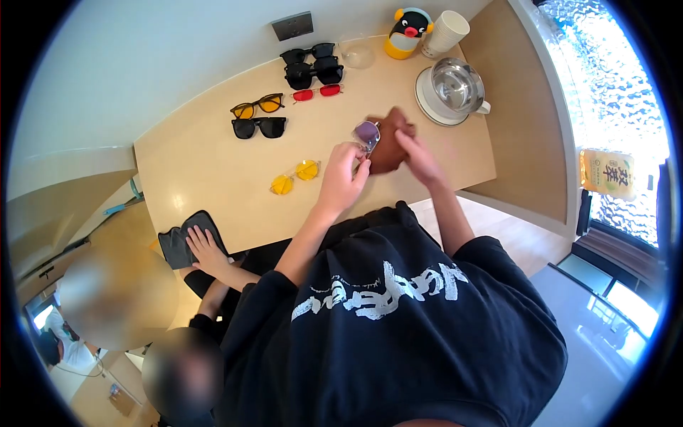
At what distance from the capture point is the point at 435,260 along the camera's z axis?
265 mm

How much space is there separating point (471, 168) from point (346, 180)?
40.7 centimetres

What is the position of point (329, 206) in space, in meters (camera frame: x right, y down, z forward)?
(-0.017, -0.010, 0.362)

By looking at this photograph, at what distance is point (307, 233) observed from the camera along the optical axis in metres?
0.375

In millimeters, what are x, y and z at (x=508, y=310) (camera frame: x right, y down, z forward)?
(181, 105, 165)

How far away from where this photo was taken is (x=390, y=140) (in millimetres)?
341

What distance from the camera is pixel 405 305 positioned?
0.203m

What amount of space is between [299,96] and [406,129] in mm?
308

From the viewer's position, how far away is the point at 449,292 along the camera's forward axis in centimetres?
20.6

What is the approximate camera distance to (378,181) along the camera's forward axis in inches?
22.17

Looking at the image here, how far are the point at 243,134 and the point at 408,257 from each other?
498 mm

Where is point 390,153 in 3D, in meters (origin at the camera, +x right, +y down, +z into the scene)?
(0.086, -0.101, 0.361)

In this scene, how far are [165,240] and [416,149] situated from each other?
0.763m

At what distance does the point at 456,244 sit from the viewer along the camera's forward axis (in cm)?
34.8

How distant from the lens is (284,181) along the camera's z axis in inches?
21.46

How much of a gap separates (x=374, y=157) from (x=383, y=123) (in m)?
0.064

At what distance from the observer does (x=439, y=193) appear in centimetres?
35.4
